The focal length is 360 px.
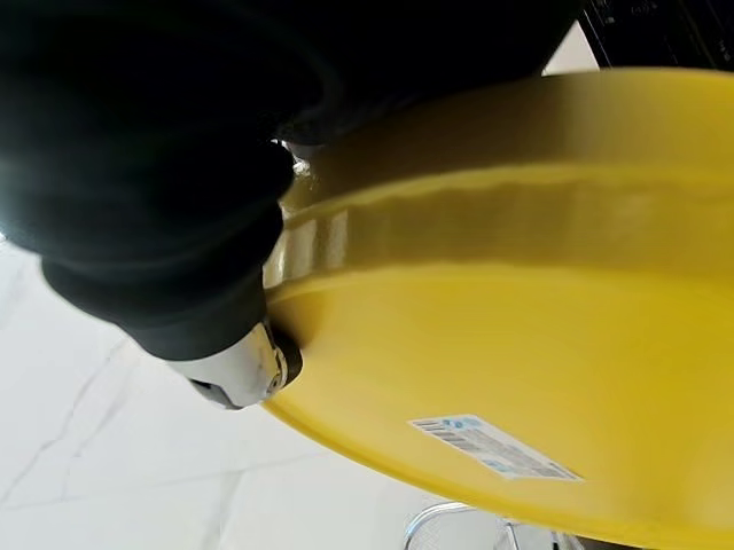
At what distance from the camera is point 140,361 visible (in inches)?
37.43

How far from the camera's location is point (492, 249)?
5.3 cm

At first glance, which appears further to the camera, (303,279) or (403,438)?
(403,438)

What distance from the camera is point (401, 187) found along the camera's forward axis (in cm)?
6.3

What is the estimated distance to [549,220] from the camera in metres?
0.051

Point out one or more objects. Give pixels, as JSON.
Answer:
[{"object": "plate", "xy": [494, 332]}]

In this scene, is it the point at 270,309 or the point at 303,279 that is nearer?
the point at 303,279

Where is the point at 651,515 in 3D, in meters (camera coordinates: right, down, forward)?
(0.130, 0.096, 0.156)

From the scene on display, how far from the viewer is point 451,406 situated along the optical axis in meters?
0.128

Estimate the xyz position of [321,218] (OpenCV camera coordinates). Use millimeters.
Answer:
(-6, -16, 77)

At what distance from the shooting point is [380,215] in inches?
2.59

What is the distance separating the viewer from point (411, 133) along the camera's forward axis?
67 millimetres

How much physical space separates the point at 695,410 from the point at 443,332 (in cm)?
6.2

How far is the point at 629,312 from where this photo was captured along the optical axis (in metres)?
0.068

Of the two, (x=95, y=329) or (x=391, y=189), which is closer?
(x=391, y=189)

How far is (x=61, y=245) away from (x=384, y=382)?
0.102 meters

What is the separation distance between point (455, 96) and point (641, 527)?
212 millimetres

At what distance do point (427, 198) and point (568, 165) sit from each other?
0.020 meters
